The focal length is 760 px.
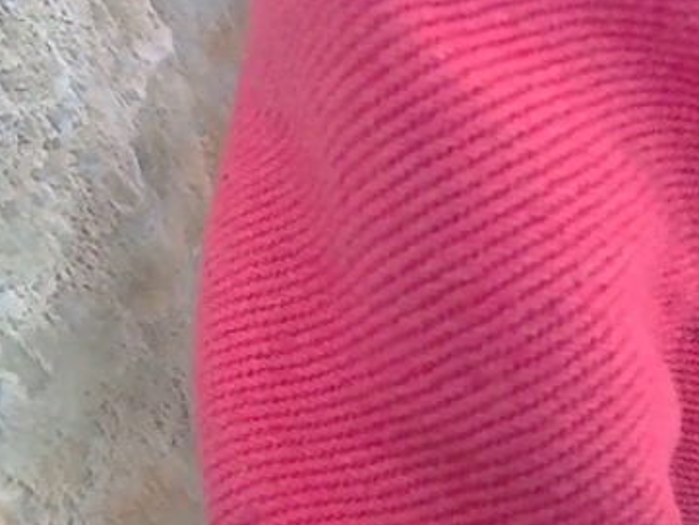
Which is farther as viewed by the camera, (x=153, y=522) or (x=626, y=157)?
(x=153, y=522)

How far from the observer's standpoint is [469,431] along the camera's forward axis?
5.9 cm

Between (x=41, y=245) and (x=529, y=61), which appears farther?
(x=41, y=245)

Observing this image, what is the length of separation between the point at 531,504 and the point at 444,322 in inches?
0.63

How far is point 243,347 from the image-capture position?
0.228ft

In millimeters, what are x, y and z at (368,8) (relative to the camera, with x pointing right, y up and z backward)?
(2, 21, -63)

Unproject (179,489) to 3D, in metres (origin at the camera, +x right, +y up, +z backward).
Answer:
(-0.023, -0.031, -0.108)

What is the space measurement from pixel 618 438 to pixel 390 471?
19mm

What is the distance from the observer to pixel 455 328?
59 millimetres

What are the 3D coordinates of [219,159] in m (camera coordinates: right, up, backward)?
(-0.017, 0.014, -0.106)

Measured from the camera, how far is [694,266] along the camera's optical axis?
0.074 meters

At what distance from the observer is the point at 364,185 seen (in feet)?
0.208

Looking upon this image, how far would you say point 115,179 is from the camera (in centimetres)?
10.3

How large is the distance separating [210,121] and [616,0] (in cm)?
6.0

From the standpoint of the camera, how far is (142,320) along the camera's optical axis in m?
0.105

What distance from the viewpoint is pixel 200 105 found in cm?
10.6

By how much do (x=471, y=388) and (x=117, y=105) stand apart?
0.066m

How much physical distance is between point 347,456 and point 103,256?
0.176 ft

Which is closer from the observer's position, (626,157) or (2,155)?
(626,157)

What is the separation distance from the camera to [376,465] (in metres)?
0.063
